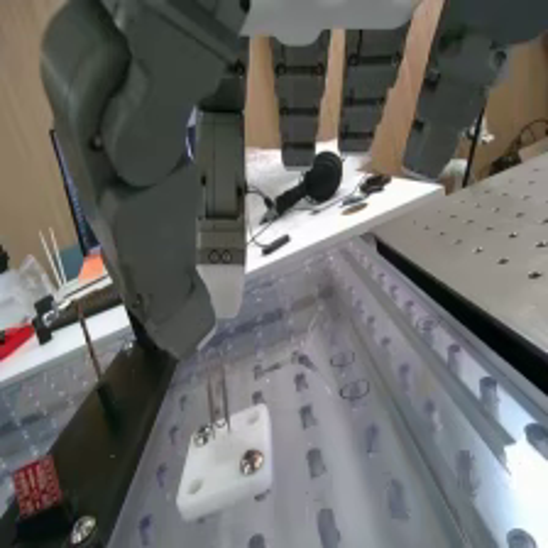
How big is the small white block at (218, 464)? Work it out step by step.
True size ≈ 3.9 cm
Opposite edges: (182, 479), (269, 445)
Size in pixels = √((269 - 182)² + (479 - 445)²) = 93 px
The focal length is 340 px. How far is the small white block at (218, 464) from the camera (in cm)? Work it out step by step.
Depth = focal length · true size / size in pixels = 340 · 3.9 / 93 = 14.3 cm
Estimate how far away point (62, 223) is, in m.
2.648
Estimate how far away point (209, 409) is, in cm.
19.3
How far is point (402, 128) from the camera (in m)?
2.433
